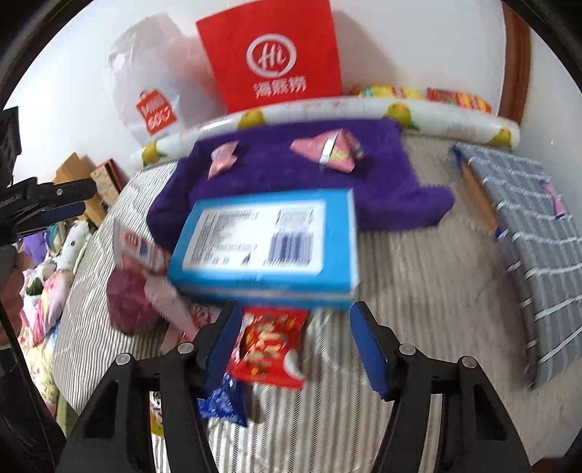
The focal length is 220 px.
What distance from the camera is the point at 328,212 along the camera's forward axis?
0.17 meters

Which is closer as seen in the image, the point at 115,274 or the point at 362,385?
the point at 362,385

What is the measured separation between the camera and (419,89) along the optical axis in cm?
37.0

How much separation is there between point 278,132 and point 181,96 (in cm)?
21.3

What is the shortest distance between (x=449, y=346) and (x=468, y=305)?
0.153 feet

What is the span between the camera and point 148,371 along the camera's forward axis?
61 mm

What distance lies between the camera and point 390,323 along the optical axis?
0.17m

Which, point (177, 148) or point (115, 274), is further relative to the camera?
point (177, 148)

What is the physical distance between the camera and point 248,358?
0.503ft

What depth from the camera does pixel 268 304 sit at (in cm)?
18.3

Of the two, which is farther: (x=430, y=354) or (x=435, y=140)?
(x=435, y=140)

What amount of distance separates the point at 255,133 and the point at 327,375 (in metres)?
0.37

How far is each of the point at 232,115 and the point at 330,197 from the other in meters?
0.29

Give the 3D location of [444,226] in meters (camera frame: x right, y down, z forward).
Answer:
(0.171, -0.023, 0.216)

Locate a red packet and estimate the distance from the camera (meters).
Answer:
[269,346], 0.158 meters

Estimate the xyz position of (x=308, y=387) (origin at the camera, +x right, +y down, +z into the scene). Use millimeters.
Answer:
(11, 111, 153)

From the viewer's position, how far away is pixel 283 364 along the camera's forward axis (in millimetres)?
148

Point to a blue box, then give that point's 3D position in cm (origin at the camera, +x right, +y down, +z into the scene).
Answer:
[266,244], at (-2.2, -0.2, 16.5)

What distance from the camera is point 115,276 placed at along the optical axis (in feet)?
0.56
